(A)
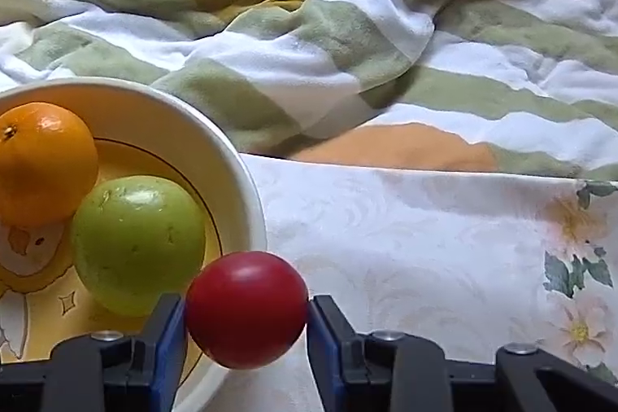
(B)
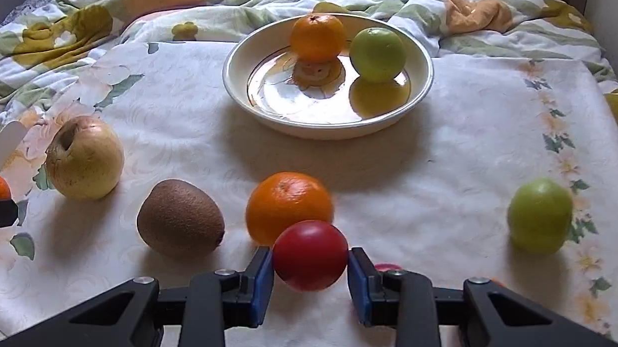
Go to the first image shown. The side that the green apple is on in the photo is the left.
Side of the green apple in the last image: right.
